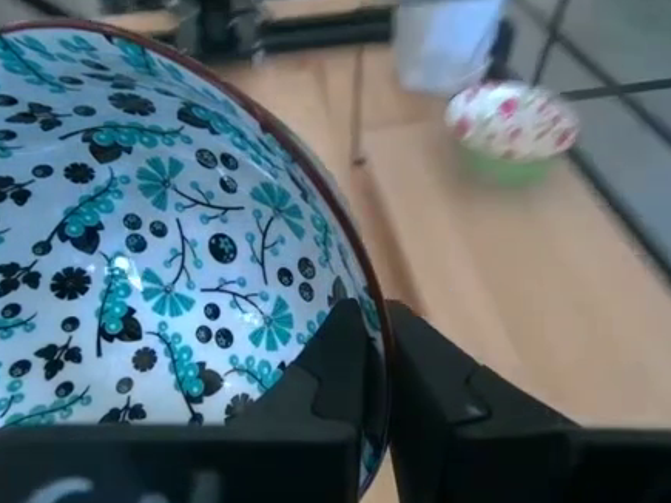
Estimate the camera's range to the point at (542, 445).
1.7 inches
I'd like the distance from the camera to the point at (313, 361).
2.9 inches
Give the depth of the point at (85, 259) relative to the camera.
5.9 inches
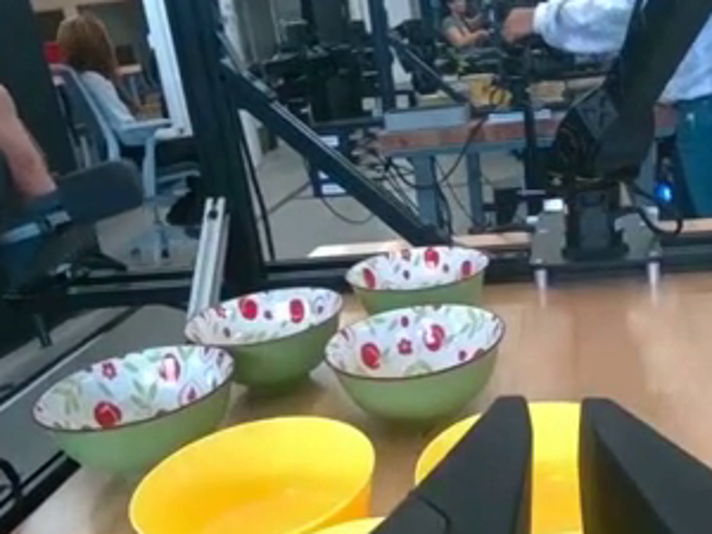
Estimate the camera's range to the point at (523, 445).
3.3 inches
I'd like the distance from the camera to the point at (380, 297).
22.2 inches
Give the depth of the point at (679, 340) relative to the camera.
20.1 inches
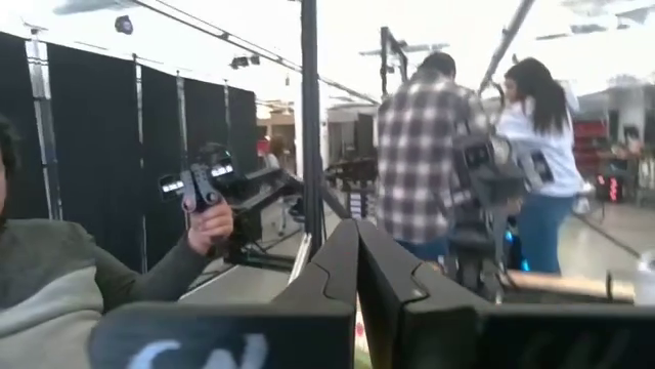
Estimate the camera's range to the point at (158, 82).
83.1 inches
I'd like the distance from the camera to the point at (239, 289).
88.2 inches
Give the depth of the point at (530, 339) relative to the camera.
1.4 inches
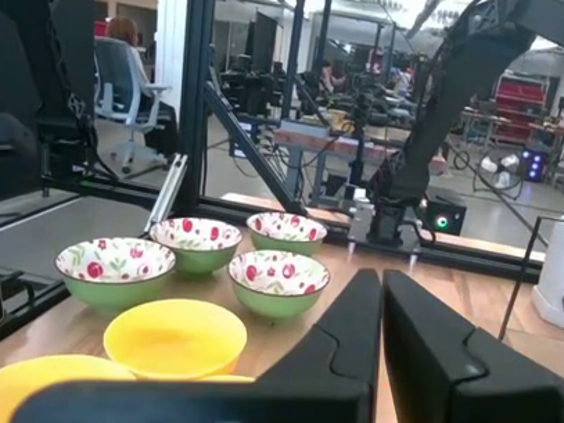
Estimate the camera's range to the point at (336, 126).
67.7 inches
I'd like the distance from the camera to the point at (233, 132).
28.2 inches
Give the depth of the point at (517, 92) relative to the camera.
137.6 inches
